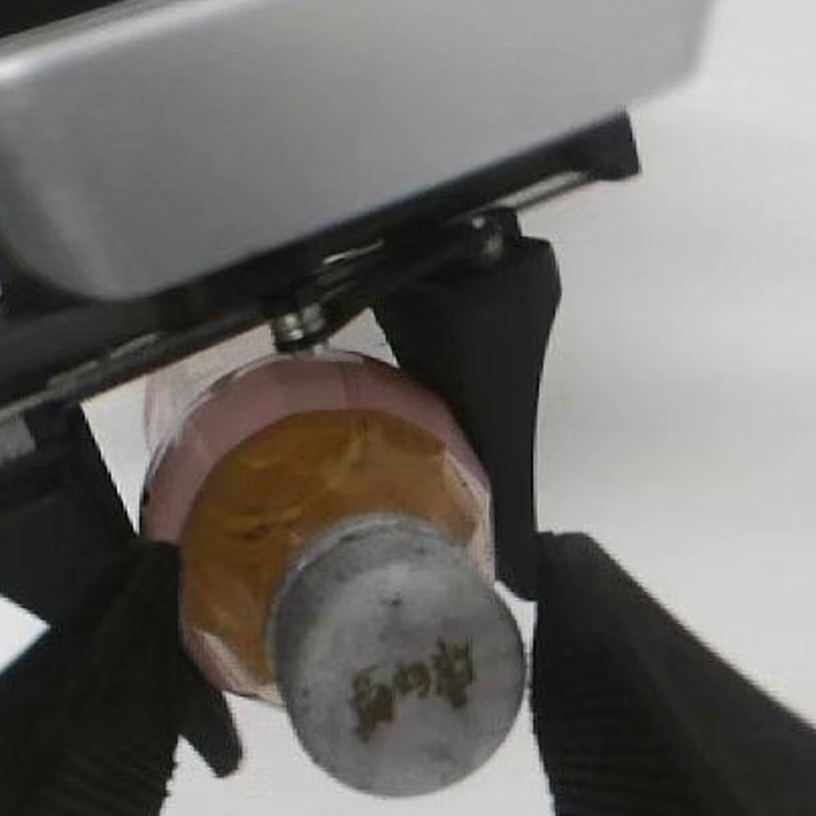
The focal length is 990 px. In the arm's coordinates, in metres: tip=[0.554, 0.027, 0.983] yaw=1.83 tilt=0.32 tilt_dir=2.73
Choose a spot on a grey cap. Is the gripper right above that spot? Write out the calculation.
Grey cap: at (398, 661)
Where the gripper would land: (364, 614)
Gap right in the image ≈ 0.002 m
Gap up in the image ≈ -0.003 m
Image right, in the arm's axes = (cos(yaw), sin(yaw)) = (cos(1.83), sin(1.83)) = (-0.256, 0.967)
Image up, in the arm's axes = (-sin(yaw), cos(yaw)) = (-0.967, -0.256)
Move = gap right * image right + gap up * image up = 0.002 * (-0.256, 0.967) + (-0.003) * (-0.967, -0.256) = (0.002, 0.003) m
New position = tip + move = (0.554, 0.027) + (0.002, 0.003) = (0.556, 0.030) m
Distance to move = sqrt(0.002^2 + 0.003^2) = 0.004 m
Lined up (within 0.02 m)? 0.004 < 0.02, so yes
